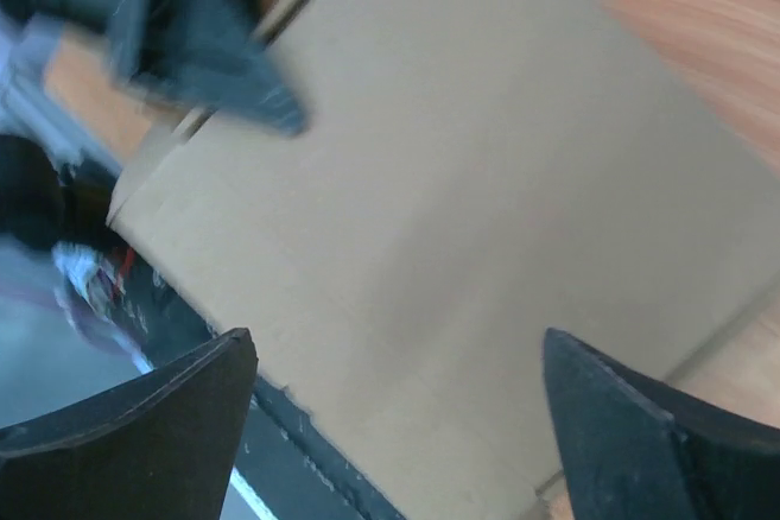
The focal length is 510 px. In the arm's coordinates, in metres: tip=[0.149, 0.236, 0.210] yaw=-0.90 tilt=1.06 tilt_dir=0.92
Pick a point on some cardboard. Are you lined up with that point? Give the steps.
Cardboard: pixel (512, 192)
Spot straight below the gripper: (469, 345)
Gap right in the picture: about 0.023 m
Gap up in the picture: about 0.068 m
Picture right, in the arm's axes = (cos(yaw), sin(yaw)) = (cos(-0.90), sin(-0.90)) = (0.622, -0.783)
Picture up, in the arm's axes = (-sin(yaw), cos(yaw)) = (0.783, 0.622)
Move = gap right * picture right + gap up * picture up = 0.023 * (0.622, -0.783) + 0.068 * (0.783, 0.622) = (0.068, 0.024) m
Goal = tip + move = (0.149, 0.236) + (0.068, 0.024) = (0.217, 0.260) m
Length of the move = sqrt(0.068^2 + 0.024^2) = 0.072 m
Lined up (within 0.02 m)? 0.072 >= 0.02, so no
